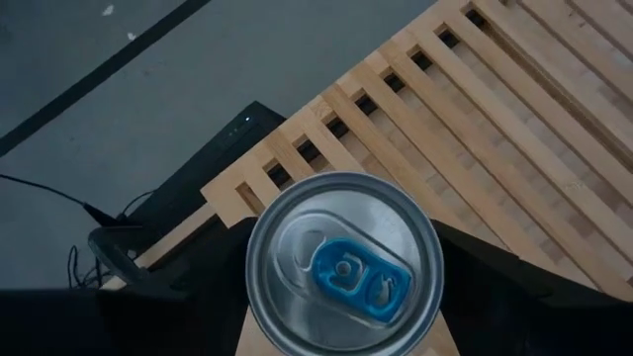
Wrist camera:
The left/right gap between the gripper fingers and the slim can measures 0.003 metres to the left.
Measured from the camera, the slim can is 0.082 metres away.
